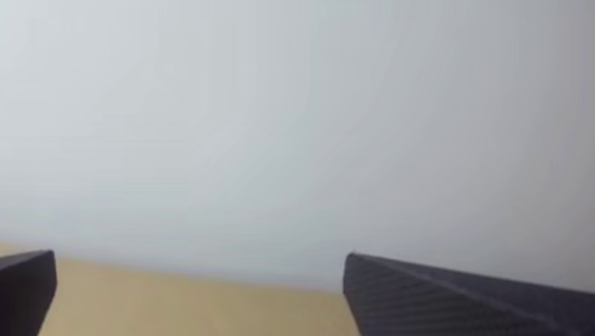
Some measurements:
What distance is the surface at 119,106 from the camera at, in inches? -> Approximately 25.0 in
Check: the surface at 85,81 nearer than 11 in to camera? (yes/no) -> No
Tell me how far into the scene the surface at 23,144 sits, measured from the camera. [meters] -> Approximately 0.609 m
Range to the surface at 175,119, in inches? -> Approximately 26.0 in
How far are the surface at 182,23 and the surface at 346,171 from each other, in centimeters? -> Approximately 32.3 cm
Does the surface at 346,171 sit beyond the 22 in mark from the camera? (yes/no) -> Yes
